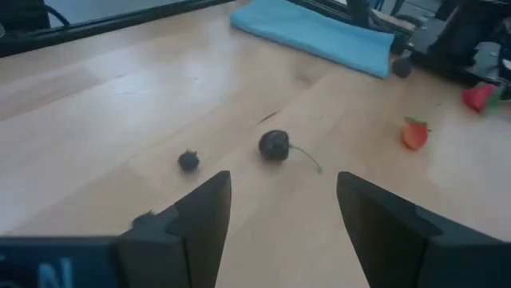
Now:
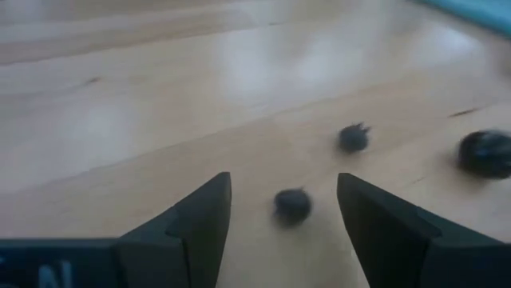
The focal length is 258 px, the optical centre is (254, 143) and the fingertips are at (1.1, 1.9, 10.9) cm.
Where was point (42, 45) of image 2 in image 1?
out of view
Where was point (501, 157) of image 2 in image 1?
[281, 144]
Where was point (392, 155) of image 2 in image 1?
[218, 164]
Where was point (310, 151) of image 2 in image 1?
[161, 178]
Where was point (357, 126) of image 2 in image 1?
[189, 151]
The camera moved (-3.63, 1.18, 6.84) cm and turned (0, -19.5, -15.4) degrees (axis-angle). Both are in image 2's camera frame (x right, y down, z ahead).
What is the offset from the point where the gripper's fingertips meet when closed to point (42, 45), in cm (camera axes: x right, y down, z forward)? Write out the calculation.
In image 1: out of view, so can't triangulate
Depth: about 15.5 cm
Right of the camera: about -12.9 cm
Down from the camera: about -6.0 cm
From the fingertips = (right, down, depth) - fingertips = (-12.9, -6.0, 15.5) - (1.1, 1.9, 10.9) = (-14.0, -7.9, 4.6) cm
Would the fingertips close on that exact spot? no
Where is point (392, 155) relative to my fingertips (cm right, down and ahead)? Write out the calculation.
In image 1: (218, 164)
Lens distortion: small
With the camera's turn undone = (218, 164) rotated by (0, 19.5, 15.4) degrees = (301, 166)
Disparity in x = 301 - 392 = -91 px
Pixels from centre = 301 - 254 = 47 px
Depth = (focal length * move right - pixels from centre * move ahead) / disparity = (258 * (-3.63) - 47 * 6.84) / (-91) = (-936.54 - 321.48) / (-91) = -1258.02 / (-91) = 13.8 cm
Right of the camera = (x - centre x) * depth / focal length = (392 - 254) * 13.8 / 258 = 7.4 cm
Down from the camera = (y - centre y) * depth / focal length = (155 - 143) * 13.8 / 258 = 0.6 cm
From the fingertips = (right, down, depth) - fingertips = (7.4, 0.6, 13.8) - (1.1, 1.9, 10.9) = (6.3, -1.3, 2.9) cm
Would the fingertips close on that exact spot? no
